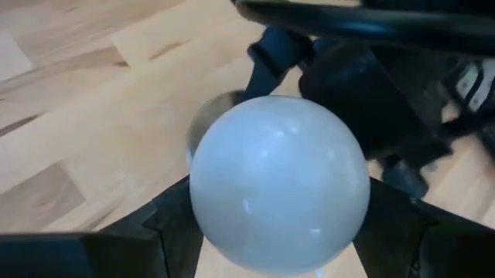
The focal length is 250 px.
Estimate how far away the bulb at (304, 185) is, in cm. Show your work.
Real size ≈ 5.6 cm
Opposite edges: (190, 185), (369, 185)
Size in pixels = 369 - 190 = 179 px
Depth = focal length · real size / size in pixels = 250 · 5.6 / 179 = 7.8 cm
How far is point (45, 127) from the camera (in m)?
0.226
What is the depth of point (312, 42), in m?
0.145
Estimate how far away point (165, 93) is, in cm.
26.6
